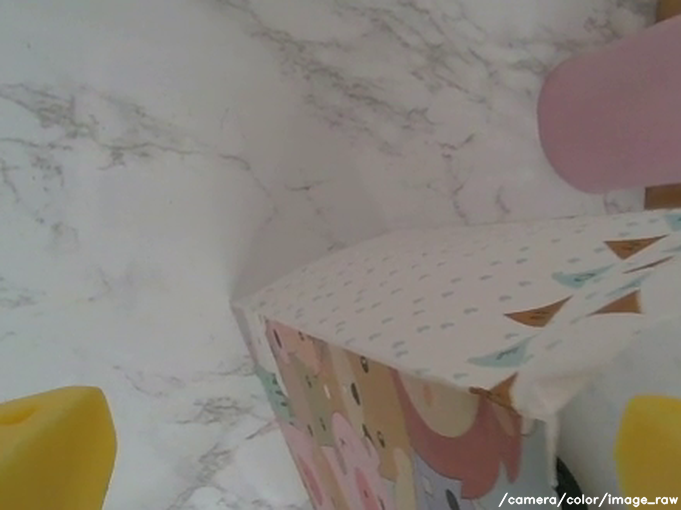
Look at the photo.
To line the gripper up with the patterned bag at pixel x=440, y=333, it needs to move 19 mm to the right.
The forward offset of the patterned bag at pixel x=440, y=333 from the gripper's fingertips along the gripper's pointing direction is 56 mm.
